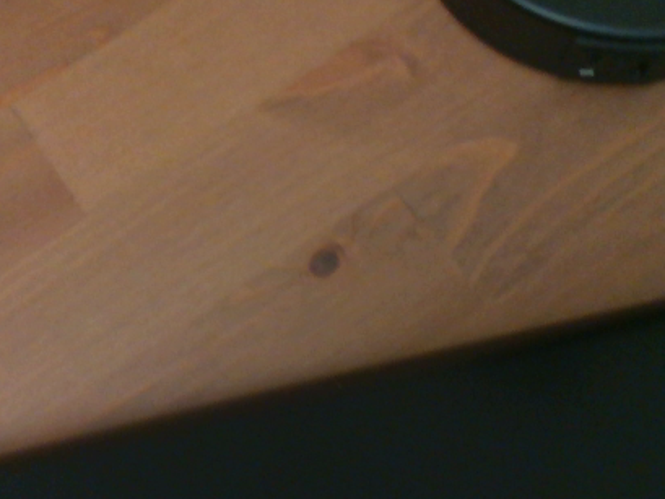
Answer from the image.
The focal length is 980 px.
1. distance from camera to the point at (259,314) (cm)?
28.9
2. Could you tell me how far apart the point at (369,299) and the point at (525,203) really are (cm)?
5.5
3. distance camera the point at (600,286)
(in cm)
29.2
4. From where this photo was taken, how far away is the point at (36,153) (cm)?
30.2
5. Guess how far the point at (525,203) is from the lens. (in cm)
29.9
